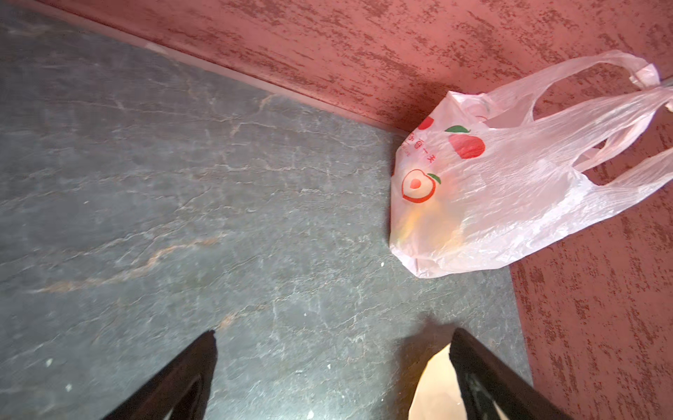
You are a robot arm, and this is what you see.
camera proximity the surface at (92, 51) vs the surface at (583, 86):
surface at (92, 51)
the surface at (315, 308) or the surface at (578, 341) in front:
surface at (315, 308)
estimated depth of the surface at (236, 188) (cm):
34.9
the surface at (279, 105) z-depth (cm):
41.9
